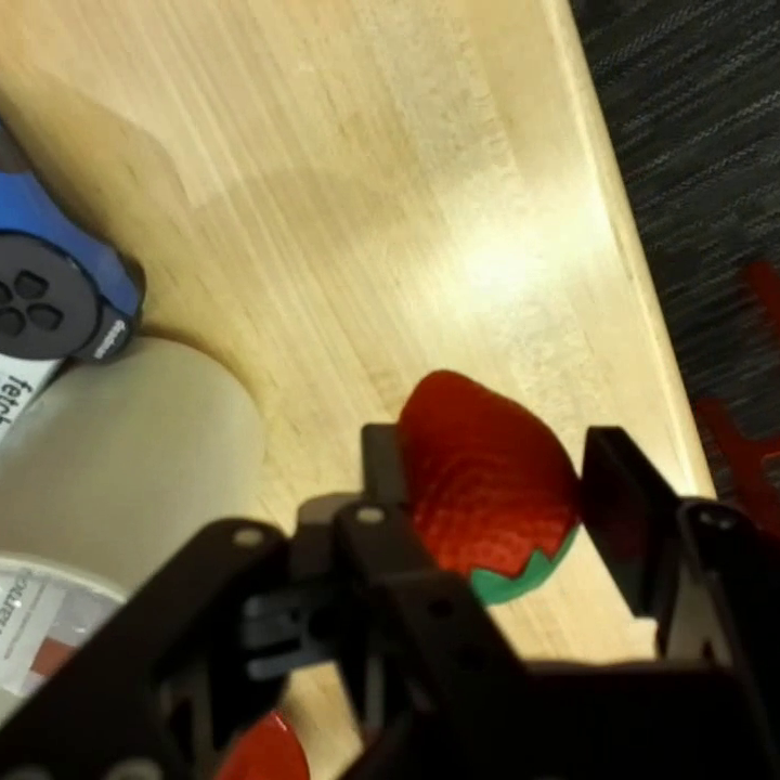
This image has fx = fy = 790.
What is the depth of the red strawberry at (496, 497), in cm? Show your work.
True size: about 4.4 cm
Endpoints: (398, 422), (563, 549)
Size in pixels = sqrt((563 - 398)^2 + (549 - 422)^2) = 208 px
Depth = focal length * true size / size in pixels = 790 * 4.4 / 208 = 16.7 cm
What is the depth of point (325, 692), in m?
0.403
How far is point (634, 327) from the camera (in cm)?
26.9
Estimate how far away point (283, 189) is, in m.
0.258
